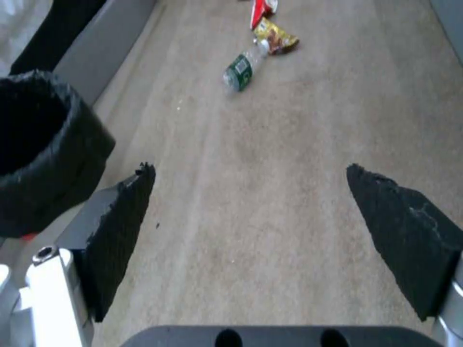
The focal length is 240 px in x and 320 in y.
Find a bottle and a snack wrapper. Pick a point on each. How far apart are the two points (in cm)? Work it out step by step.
Bottle: pixel (237, 76), depth ≈ 66.9 cm
Snack wrapper: pixel (282, 41), depth ≈ 72.9 cm
Gap in the image plane ≈ 17.4 cm
Depth gap = 72.9 - 66.9 = 6.0 cm
Distance = √(gap in the image plane² + depth gap²) = √(17.4² + 6.0²) = 18.4 cm
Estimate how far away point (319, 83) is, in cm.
60.2
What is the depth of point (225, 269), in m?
0.460
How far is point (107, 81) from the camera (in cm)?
113.4
